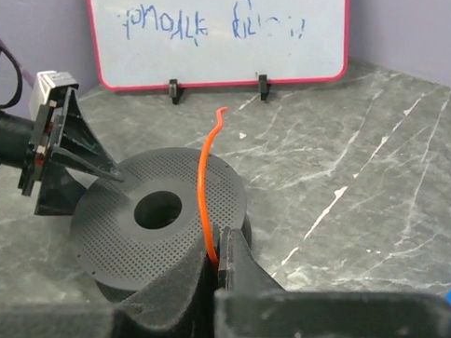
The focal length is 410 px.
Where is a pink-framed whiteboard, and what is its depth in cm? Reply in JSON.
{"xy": [203, 25], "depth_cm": 64.9}
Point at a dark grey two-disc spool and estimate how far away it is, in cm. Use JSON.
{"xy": [134, 225], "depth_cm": 44.2}
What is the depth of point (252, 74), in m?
0.660
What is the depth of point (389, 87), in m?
0.658
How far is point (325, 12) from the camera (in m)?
0.613
